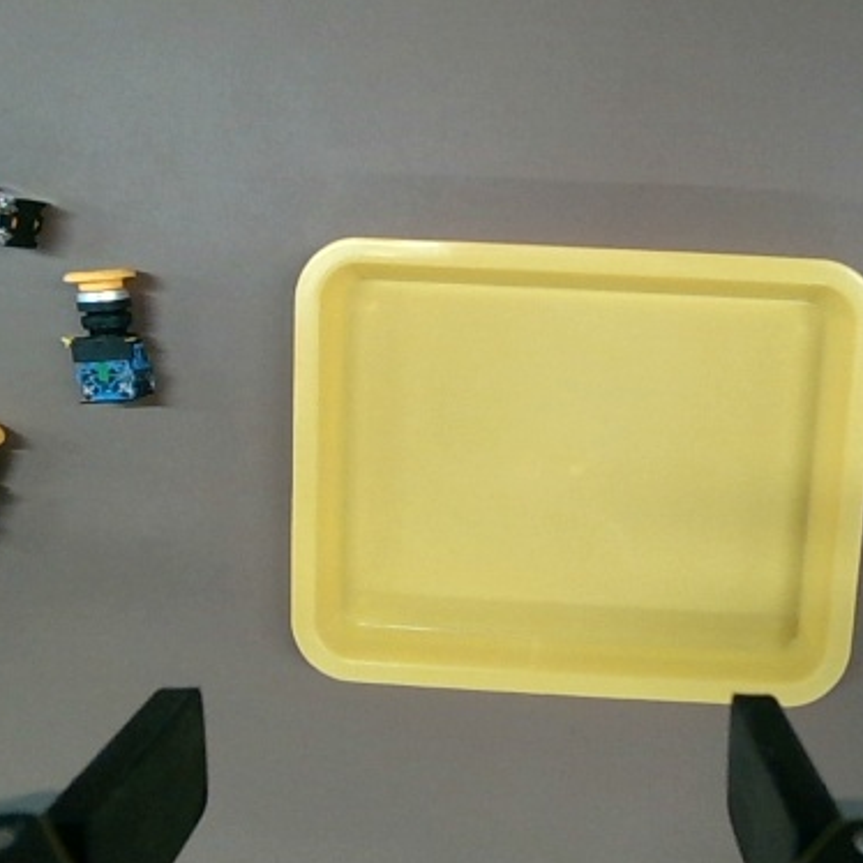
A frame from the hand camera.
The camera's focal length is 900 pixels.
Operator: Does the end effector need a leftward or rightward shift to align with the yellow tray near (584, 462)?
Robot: Hmm, right.
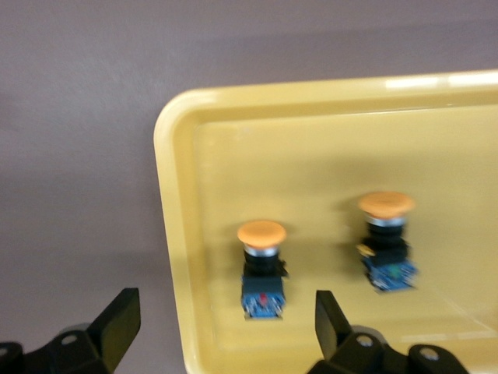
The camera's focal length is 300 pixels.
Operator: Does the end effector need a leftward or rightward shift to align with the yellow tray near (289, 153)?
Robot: Hmm, right.
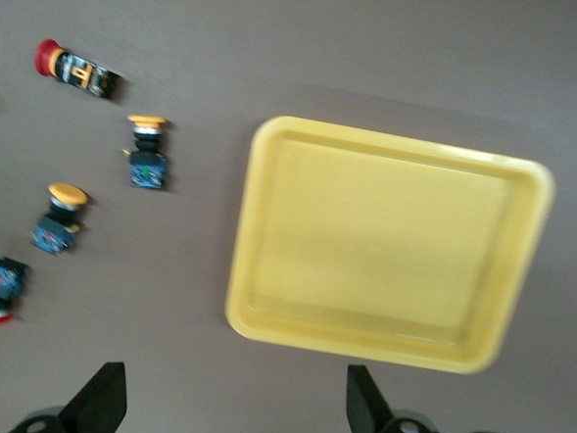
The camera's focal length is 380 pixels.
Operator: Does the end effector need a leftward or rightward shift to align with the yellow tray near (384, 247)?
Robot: Hmm, right.
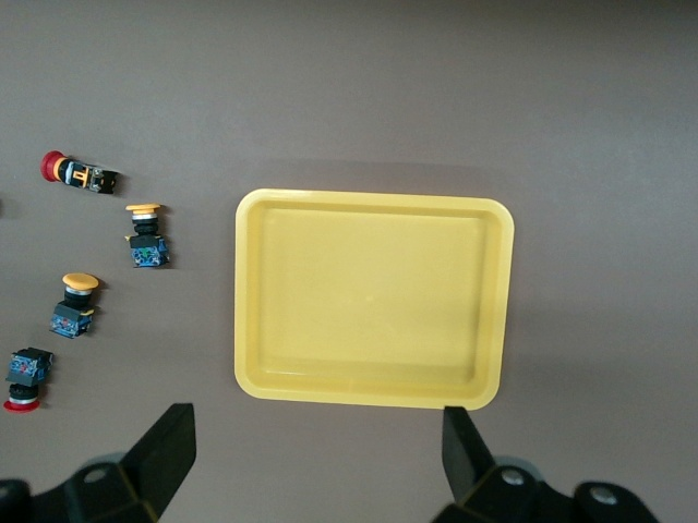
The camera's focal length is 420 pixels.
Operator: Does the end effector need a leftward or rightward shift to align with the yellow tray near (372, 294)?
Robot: Hmm, right.
